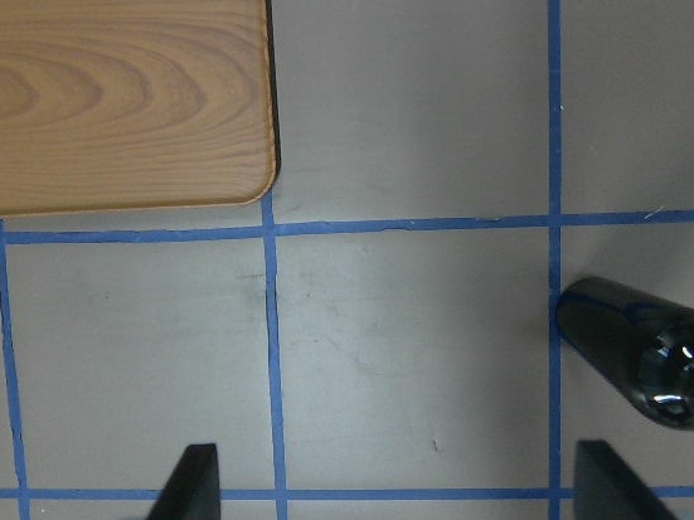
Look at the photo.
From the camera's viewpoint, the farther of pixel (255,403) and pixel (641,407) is pixel (255,403).
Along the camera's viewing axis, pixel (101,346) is 52.8cm out.
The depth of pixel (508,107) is 47.9cm.
